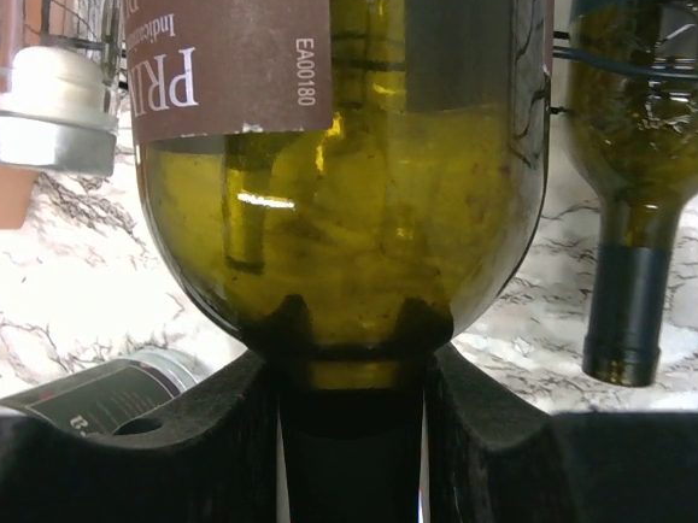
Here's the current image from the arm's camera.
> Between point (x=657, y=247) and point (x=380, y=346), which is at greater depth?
point (x=657, y=247)
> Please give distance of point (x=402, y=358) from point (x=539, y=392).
roughly 0.211m
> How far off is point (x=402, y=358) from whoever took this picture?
roughly 0.093m
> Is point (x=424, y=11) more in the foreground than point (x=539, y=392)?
yes
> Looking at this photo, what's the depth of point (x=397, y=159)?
roughly 0.073m
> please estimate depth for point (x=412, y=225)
roughly 0.077m
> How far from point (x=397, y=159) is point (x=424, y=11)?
roughly 0.019m
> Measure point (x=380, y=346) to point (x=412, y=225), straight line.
roughly 0.023m
